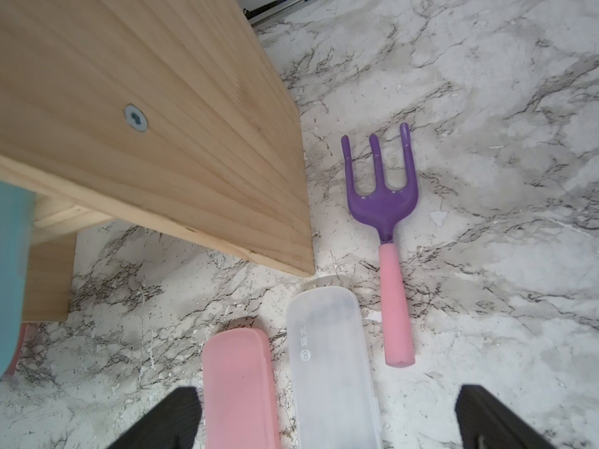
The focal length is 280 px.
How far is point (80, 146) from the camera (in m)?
0.094
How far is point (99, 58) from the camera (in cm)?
10.5
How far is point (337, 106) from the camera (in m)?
0.333
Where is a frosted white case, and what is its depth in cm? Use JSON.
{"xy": [338, 416], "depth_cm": 25.3}
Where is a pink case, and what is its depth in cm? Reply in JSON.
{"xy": [241, 421], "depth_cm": 27.6}
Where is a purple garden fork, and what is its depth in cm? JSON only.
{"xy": [382, 208], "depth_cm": 27.8}
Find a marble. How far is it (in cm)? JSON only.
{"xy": [556, 240], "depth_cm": 23.5}
